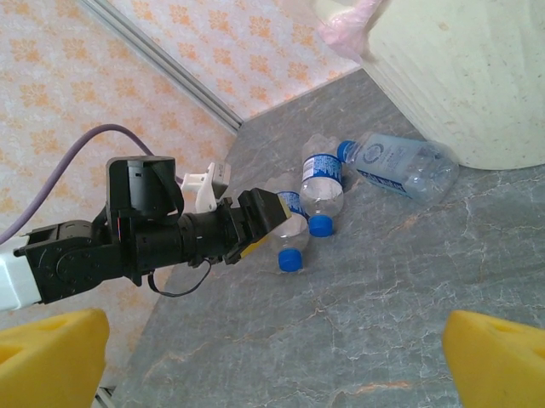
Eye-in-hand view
how far is the hand from the Pocari Sweat bottle at (288, 238) at the finger tips
Report lengths in cm. Round it.
From the end effector fingertips to the Pocari Sweat bottle at (288, 238) it is 36 cm.
